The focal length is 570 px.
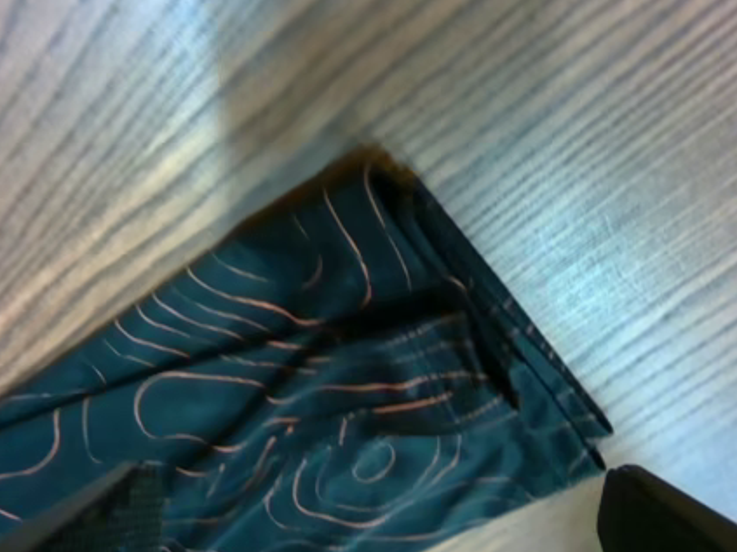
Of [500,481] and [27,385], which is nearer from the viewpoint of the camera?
[27,385]

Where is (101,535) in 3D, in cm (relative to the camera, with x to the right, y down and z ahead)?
(-3.6, 3.5, 7.5)

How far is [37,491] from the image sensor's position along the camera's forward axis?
0.758 ft

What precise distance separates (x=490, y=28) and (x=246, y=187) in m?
0.088

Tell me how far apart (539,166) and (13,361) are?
20.4 centimetres

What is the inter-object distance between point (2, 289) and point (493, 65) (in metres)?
0.180

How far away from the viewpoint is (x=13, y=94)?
6.55 inches

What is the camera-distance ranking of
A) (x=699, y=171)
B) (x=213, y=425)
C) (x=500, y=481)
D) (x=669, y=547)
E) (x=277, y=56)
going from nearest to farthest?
(x=669, y=547)
(x=277, y=56)
(x=699, y=171)
(x=213, y=425)
(x=500, y=481)

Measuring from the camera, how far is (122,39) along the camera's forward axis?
0.160 meters

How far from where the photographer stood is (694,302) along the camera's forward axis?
0.211m

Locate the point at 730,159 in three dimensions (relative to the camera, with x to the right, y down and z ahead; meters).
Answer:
(0.119, -0.038, 0.183)

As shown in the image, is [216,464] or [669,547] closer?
[669,547]

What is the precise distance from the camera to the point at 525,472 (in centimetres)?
24.1

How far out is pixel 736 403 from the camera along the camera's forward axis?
0.238 metres

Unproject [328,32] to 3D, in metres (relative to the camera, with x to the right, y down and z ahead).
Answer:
(-0.011, -0.069, 0.160)

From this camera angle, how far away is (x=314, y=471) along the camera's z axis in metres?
0.243

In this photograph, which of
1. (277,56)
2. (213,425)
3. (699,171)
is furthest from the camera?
(213,425)

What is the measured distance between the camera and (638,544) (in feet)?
0.262

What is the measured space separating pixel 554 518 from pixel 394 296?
165 mm

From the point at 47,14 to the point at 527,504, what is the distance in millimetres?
254

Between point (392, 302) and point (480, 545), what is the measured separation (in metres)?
0.167

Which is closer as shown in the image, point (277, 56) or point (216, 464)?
point (277, 56)

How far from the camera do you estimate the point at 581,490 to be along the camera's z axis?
0.263 m
